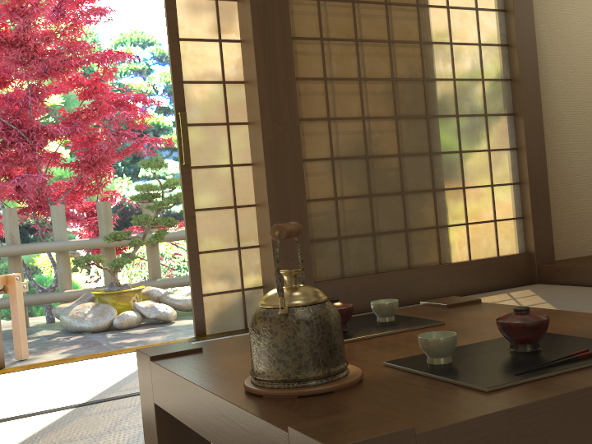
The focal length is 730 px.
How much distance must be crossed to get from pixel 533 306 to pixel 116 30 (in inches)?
312

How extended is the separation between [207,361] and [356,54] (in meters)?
3.38

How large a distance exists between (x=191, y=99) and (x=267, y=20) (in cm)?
64

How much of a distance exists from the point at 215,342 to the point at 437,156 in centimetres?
335

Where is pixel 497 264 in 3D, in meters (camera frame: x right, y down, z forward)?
(1.41, 0.30, 5.07)

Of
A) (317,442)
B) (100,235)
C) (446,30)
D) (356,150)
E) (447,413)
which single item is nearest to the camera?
(317,442)

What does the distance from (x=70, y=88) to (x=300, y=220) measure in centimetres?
473

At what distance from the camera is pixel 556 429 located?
3.61 feet

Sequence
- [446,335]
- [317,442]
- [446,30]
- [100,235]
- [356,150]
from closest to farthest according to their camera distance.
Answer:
1. [317,442]
2. [446,335]
3. [356,150]
4. [446,30]
5. [100,235]

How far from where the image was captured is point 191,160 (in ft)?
14.0

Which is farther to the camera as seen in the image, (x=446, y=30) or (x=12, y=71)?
(x=12, y=71)

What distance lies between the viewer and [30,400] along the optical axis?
2.94 metres

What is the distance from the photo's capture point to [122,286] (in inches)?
236

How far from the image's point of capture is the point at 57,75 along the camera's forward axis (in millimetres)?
7102

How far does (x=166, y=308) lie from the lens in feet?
18.6

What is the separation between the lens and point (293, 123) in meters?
4.35

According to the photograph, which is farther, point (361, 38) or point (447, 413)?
point (361, 38)

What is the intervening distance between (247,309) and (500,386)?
3.30 m

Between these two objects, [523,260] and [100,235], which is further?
[100,235]

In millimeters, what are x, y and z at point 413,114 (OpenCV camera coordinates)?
(788, -716, 4853)

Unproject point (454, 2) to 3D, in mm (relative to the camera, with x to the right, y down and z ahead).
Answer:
(1098, -1524, 5032)

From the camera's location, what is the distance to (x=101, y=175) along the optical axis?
7665mm

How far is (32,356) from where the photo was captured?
4.69 meters
